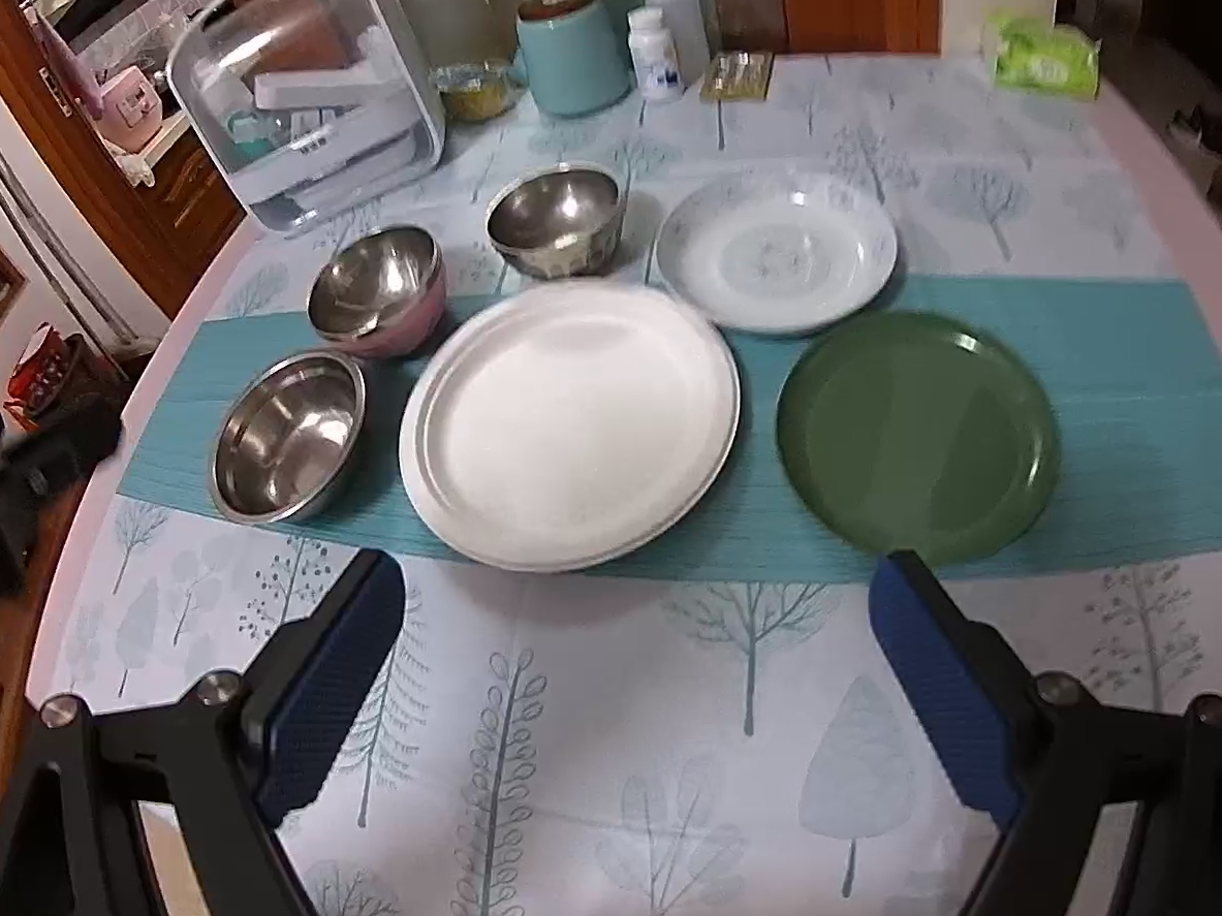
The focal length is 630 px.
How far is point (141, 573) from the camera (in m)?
0.41
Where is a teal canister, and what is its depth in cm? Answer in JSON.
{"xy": [571, 58], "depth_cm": 61.2}
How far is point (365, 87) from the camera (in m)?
0.57
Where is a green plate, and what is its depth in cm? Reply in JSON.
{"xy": [918, 434], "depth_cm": 35.4}
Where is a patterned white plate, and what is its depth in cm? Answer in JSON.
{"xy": [778, 257], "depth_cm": 46.3}
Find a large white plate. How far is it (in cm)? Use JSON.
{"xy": [571, 423], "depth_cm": 41.9}
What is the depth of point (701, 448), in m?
0.38
